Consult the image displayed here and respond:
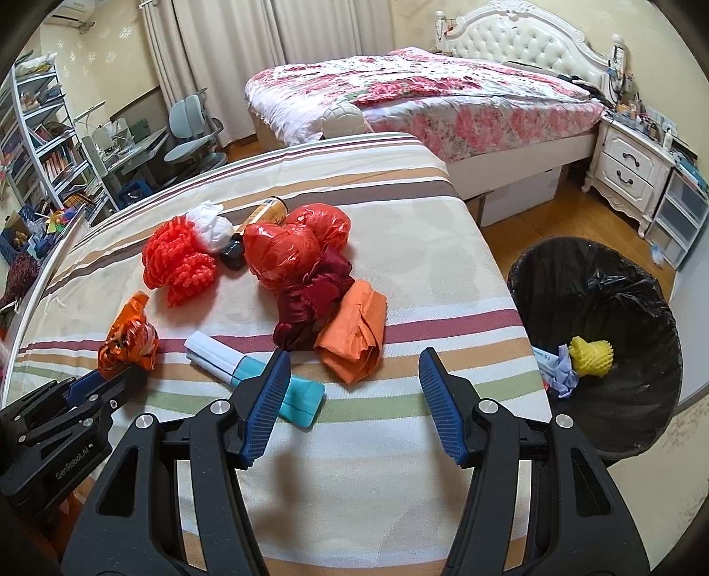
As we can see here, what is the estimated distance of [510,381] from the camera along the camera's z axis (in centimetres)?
12.0

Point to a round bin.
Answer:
(621, 288)

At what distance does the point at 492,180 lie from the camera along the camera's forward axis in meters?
0.85

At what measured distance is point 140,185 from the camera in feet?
4.64

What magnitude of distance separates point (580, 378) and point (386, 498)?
325 millimetres

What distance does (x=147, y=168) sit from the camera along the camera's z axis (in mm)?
1864

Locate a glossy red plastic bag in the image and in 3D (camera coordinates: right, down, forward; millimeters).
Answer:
[293,248], at (-34, -20, 144)

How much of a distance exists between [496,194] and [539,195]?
388mm

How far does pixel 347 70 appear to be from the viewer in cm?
109.0

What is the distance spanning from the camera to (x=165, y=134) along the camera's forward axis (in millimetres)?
1755

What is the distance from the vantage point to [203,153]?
200.6 centimetres

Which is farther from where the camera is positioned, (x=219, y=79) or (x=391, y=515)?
(x=219, y=79)

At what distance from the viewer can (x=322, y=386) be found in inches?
5.01

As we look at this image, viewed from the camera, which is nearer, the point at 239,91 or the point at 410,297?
the point at 410,297

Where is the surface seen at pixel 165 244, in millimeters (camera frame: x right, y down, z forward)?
(-132, -29, 154)

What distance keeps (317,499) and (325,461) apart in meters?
0.02

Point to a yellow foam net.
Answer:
(592, 350)

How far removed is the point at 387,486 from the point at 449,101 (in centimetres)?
79.1

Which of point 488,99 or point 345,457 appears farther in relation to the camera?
point 488,99

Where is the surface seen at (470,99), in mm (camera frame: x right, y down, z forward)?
(329, -536, 599)
